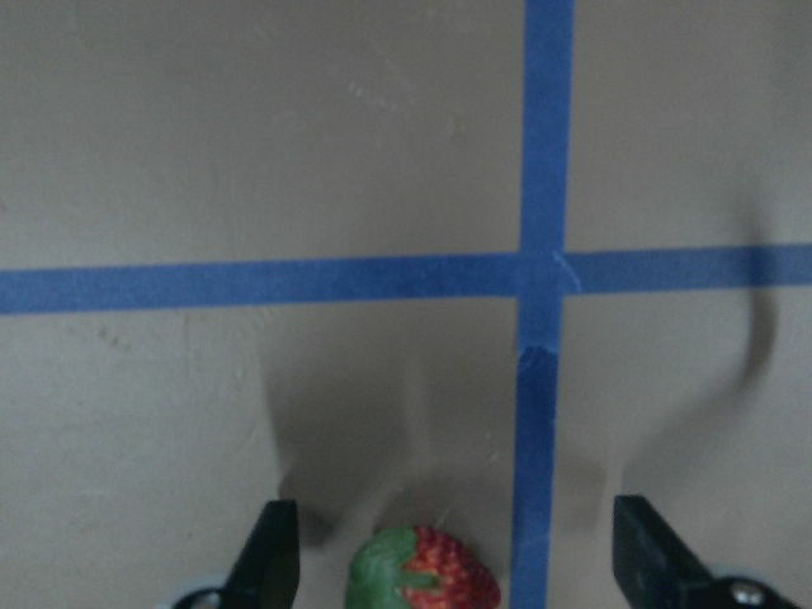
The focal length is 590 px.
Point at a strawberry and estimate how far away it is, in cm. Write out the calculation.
Position in the image: (410, 567)
Endpoints: (350, 567), (485, 567)
Span in the image = 485 − 350 = 135 px
Physical span ≈ 3.2 cm
Distance = focal length × physical span / span in the image = 590 × 3.2 / 135 = 14.0 cm
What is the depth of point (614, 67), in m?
0.122
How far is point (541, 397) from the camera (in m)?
0.141
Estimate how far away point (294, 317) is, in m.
0.132
